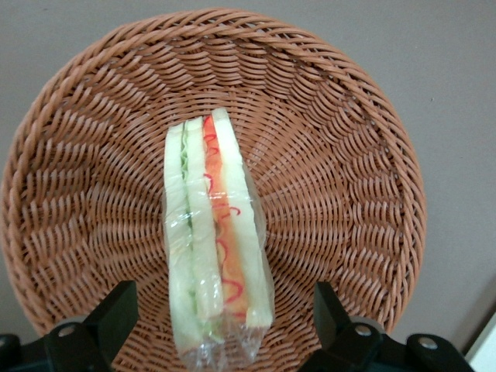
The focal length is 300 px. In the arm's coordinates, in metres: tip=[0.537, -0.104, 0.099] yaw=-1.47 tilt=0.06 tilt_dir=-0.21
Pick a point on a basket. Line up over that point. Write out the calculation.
Basket: at (326, 146)
Going straight down, the gripper lands at: (227, 286)
Error right in the image: about 0.078 m
Error up in the image: about 0.078 m
Image right, in the arm's axes = (cos(yaw), sin(yaw)) = (cos(-1.47), sin(-1.47)) = (0.101, -0.995)
Image up, in the arm's axes = (-sin(yaw), cos(yaw)) = (0.995, 0.101)
Move = error right * image right + error up * image up = 0.078 * (0.101, -0.995) + 0.078 * (0.995, 0.101) = (0.085, -0.070) m
New position = tip + move = (0.537, -0.104) + (0.085, -0.070) = (0.622, -0.174) m
Length of the move = sqrt(0.085^2 + (-0.070)^2) = 0.110 m
Already lined up (within 0.02 m)? 0.110 >= 0.02, so no
